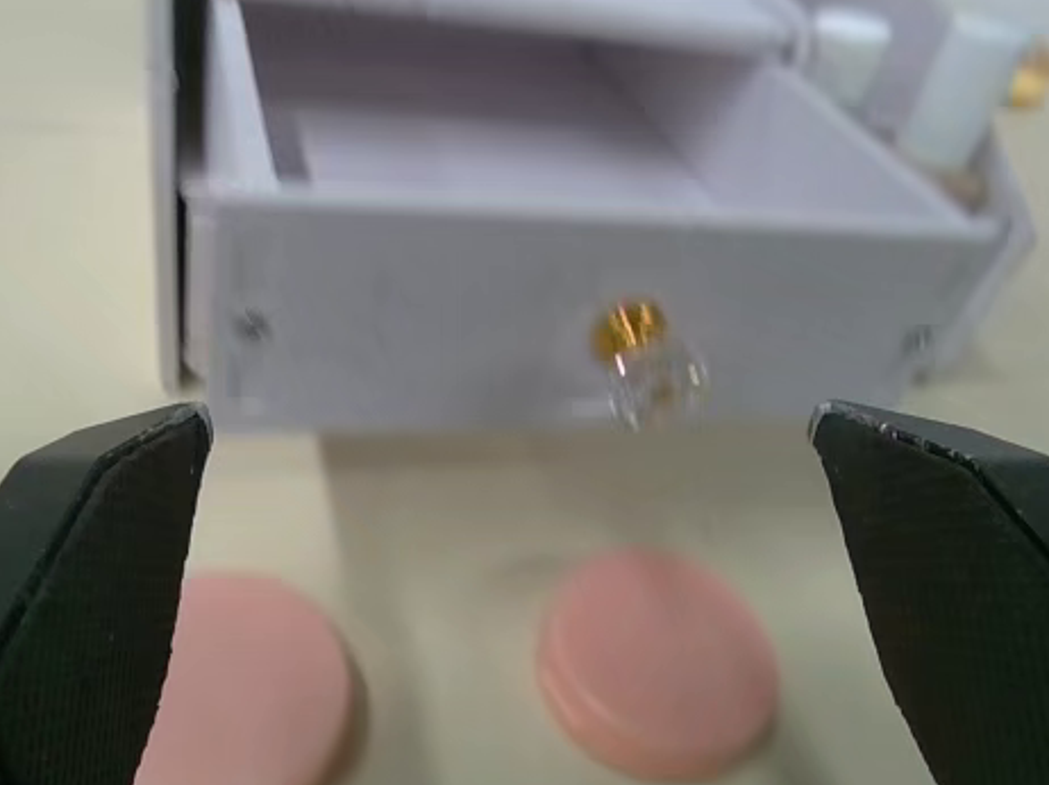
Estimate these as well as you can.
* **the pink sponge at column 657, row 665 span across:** 53 mm
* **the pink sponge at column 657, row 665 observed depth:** 200 mm
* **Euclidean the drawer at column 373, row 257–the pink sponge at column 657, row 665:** 118 mm
